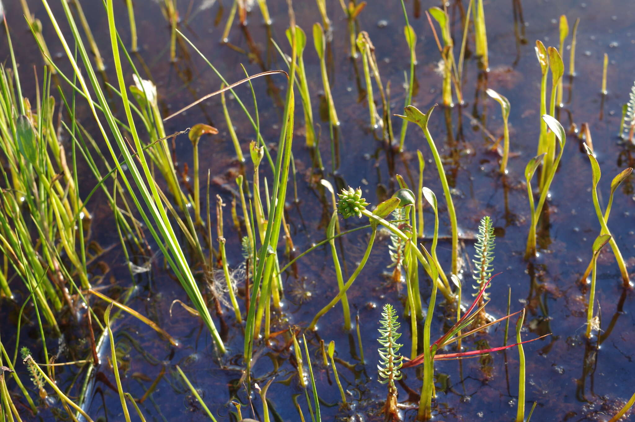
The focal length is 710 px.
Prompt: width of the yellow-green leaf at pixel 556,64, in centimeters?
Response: 1.2 cm.

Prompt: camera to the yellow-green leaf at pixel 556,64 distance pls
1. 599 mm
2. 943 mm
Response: 1

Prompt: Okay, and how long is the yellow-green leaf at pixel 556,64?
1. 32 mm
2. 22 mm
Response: 1

